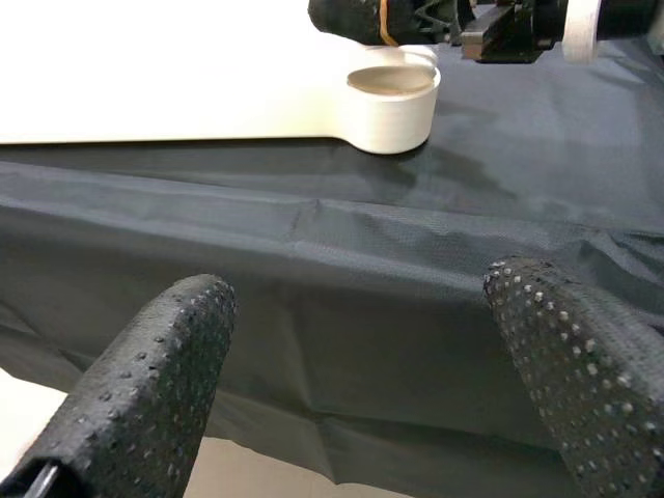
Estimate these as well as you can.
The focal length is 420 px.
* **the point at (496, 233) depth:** 19.7 cm.
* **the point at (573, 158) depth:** 23.7 cm.
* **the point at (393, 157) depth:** 24.6 cm.
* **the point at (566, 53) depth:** 18.1 cm.
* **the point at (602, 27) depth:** 16.9 cm.
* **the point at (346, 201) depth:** 22.6 cm.
